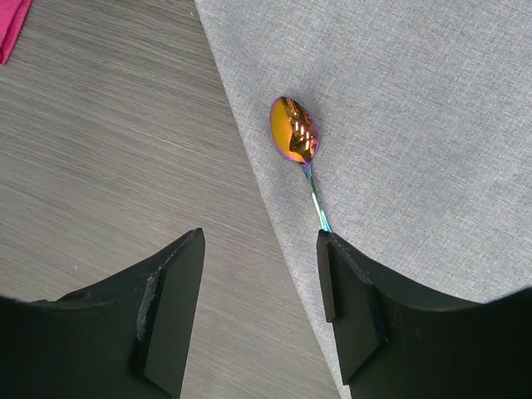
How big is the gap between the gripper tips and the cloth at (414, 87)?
16.7 centimetres
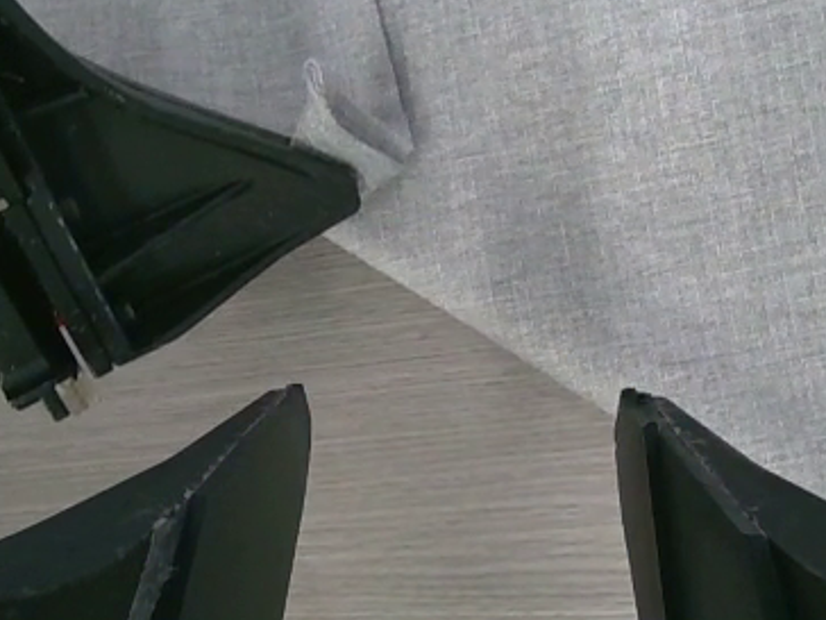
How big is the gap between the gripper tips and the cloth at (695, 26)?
16.4 centimetres
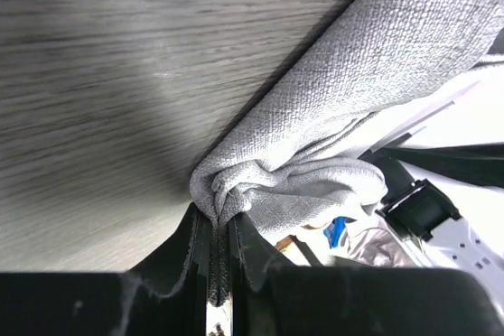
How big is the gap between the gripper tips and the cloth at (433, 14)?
10.0 centimetres
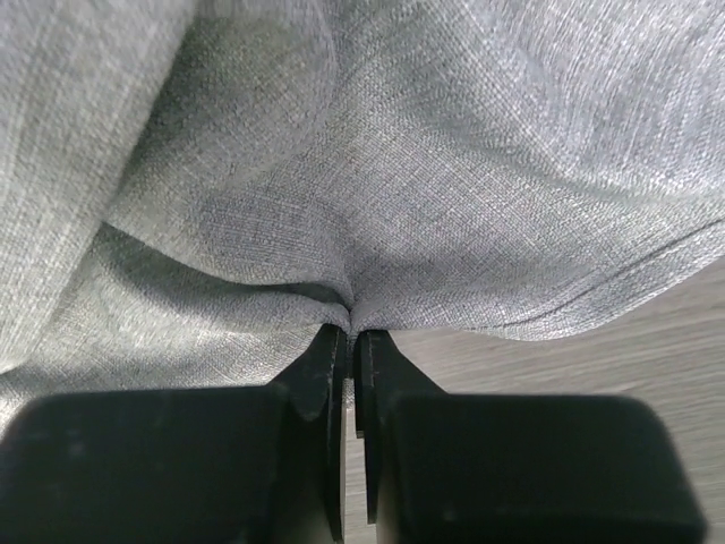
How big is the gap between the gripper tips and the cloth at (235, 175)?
6.2 centimetres
